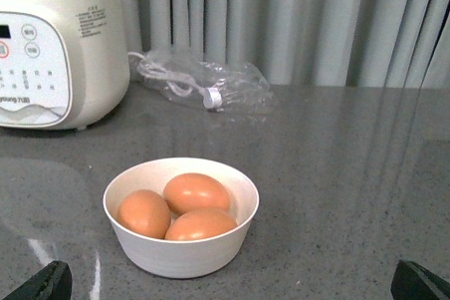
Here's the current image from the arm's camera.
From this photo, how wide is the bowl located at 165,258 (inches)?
4.2 in
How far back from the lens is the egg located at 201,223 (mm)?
278 mm
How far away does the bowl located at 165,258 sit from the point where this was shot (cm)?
26.9 cm
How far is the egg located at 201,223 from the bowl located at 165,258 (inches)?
1.4 in
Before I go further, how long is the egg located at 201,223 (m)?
0.048 m
